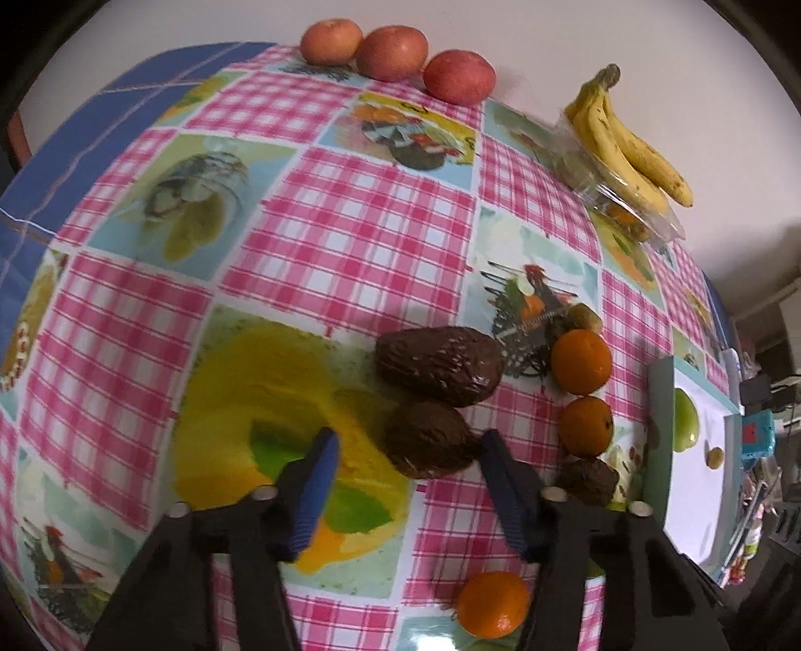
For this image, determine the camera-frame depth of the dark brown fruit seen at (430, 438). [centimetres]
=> It's about 11.2 centimetres away.
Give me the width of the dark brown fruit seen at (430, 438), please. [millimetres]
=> Looks like 35 millimetres.
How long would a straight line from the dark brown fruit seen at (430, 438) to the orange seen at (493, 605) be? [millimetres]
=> Approximately 85 millimetres.
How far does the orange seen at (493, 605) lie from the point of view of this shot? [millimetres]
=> 96 millimetres or so.
